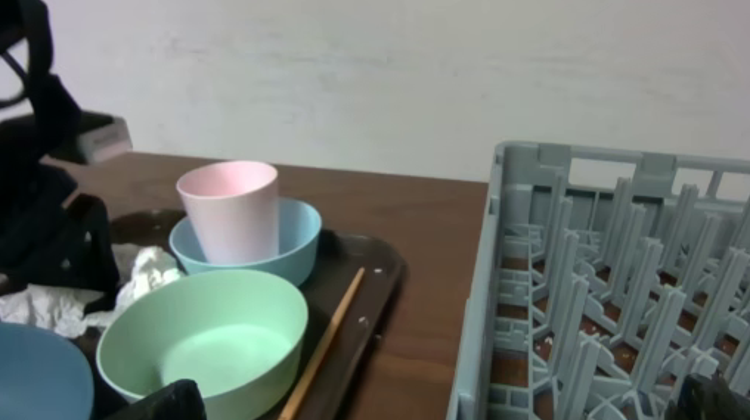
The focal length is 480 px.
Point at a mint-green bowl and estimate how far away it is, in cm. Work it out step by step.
Location: (213, 330)
Endpoints: (128, 309), (295, 375)
Span in the image = sqrt((295 - 128)^2 + (375 - 309)^2) = 180 px
True span ≈ 11.6 cm
Depth = focal length * true span / span in the image = 480 * 11.6 / 180 = 30.9 cm
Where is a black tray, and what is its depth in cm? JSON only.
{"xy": [350, 252], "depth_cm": 44.9}
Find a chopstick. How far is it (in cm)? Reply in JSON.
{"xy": [288, 414], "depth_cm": 28.5}
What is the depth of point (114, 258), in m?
0.345
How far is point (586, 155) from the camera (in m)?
0.437
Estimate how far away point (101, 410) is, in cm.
27.8
